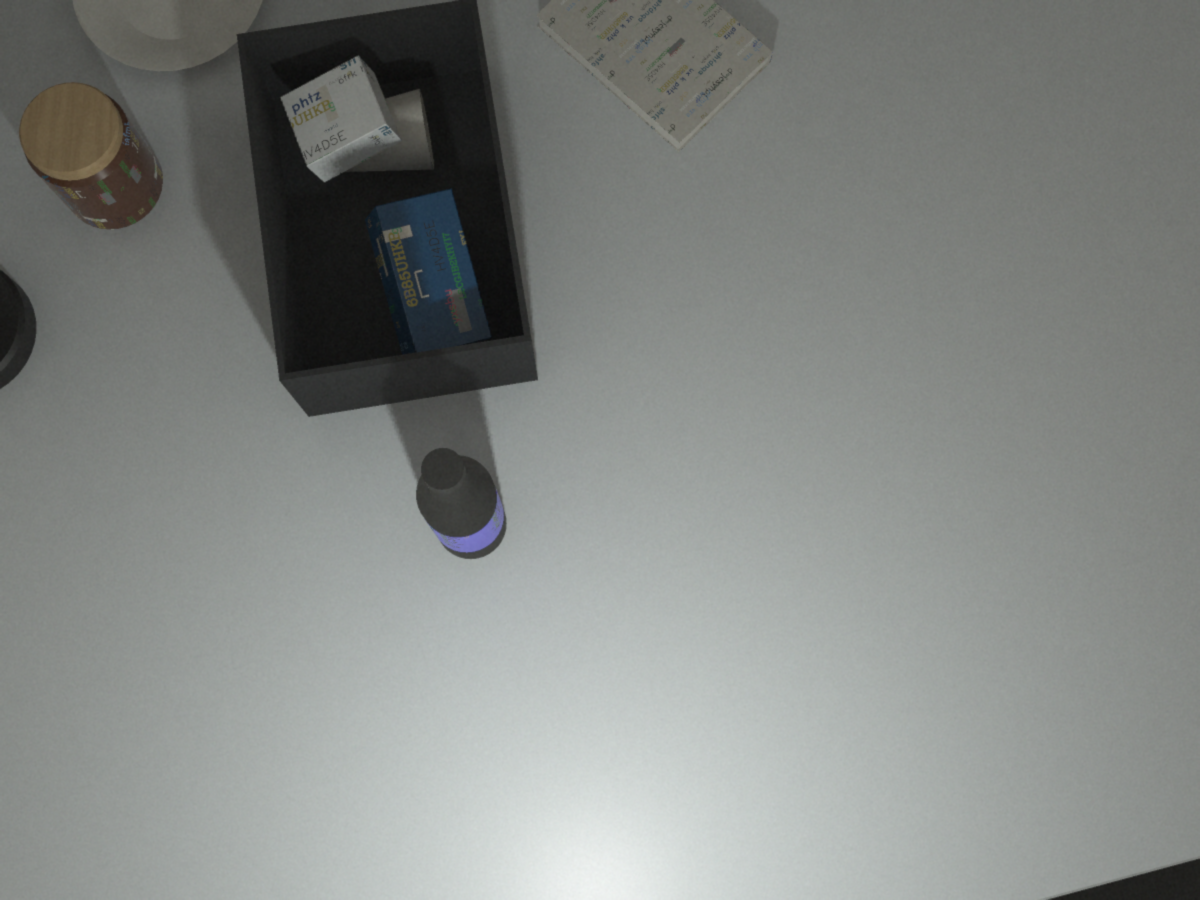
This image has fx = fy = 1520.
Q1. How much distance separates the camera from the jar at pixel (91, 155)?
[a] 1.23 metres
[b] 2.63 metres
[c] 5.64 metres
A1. [a] 1.23 metres

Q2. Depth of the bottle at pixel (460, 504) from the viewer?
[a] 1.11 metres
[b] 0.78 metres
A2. [a] 1.11 metres

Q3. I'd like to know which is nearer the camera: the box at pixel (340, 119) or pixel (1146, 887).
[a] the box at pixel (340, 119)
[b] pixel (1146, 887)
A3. [a] the box at pixel (340, 119)

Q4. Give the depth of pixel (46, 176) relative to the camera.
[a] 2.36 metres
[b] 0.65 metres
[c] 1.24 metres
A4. [c] 1.24 metres

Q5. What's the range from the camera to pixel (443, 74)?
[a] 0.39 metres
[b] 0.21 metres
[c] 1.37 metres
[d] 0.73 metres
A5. [c] 1.37 metres

